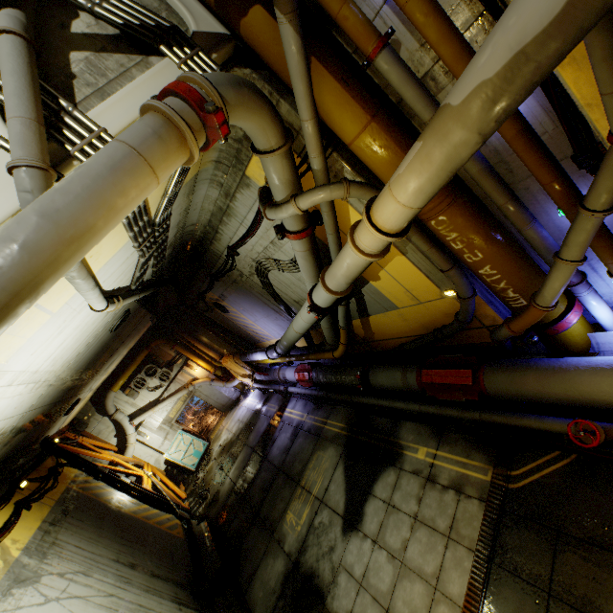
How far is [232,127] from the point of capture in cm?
515

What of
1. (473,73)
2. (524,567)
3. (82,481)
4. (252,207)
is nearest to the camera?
(473,73)

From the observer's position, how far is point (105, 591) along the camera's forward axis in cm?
670

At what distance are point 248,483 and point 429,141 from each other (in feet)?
42.6

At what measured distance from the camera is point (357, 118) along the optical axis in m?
3.82

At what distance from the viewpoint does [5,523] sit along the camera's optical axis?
6.73 m

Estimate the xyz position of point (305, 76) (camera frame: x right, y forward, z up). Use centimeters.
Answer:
(-2, 359, 270)

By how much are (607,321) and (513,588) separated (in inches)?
162

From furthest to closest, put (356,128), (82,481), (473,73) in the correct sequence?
(82,481)
(356,128)
(473,73)

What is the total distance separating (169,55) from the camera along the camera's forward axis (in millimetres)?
3488

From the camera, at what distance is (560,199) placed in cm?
369

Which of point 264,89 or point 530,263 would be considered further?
point 530,263

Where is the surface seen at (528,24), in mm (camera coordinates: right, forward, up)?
(1335, 1846, 1699)

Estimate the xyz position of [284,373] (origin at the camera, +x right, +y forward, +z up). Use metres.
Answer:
(-0.99, 14.13, -3.07)

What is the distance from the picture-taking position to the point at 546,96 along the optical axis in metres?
3.26

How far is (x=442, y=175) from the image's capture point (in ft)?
9.41

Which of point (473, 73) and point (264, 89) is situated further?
point (264, 89)

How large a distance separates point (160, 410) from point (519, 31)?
20.9 m

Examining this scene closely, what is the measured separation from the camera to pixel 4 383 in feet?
15.5

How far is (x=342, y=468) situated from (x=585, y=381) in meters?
5.99

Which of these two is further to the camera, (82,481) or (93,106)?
(82,481)

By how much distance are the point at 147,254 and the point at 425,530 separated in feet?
24.6

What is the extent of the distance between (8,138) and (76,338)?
16.1 feet
